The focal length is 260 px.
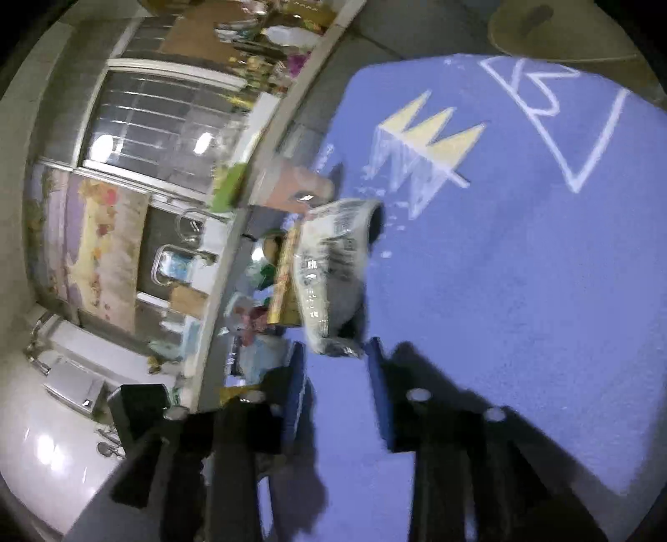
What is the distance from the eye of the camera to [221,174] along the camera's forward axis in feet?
3.613

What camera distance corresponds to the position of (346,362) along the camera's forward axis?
16.9 cm

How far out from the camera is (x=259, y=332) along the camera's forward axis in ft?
0.973

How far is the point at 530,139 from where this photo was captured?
0.237 ft

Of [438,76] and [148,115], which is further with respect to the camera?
[148,115]

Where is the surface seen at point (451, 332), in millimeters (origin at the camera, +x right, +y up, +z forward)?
(49, -20, 99)

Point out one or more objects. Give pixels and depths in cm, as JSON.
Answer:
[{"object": "white-grey pouch", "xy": [329, 271], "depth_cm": 16.8}, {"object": "mat", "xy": [520, 292], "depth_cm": 7.4}]

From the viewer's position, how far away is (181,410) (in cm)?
6.9

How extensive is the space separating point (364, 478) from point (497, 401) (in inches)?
3.64

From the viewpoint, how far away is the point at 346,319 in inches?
6.36

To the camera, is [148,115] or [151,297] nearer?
[148,115]

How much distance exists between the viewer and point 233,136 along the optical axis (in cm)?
101.2

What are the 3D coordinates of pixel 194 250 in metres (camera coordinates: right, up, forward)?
(-0.719, 0.176, 1.147)

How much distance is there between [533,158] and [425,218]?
7.0 cm

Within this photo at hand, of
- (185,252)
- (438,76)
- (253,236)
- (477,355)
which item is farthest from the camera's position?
(185,252)

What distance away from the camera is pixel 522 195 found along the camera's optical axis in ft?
0.256

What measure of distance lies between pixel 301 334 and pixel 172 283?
142.4 cm

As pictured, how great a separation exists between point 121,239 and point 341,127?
1571 mm
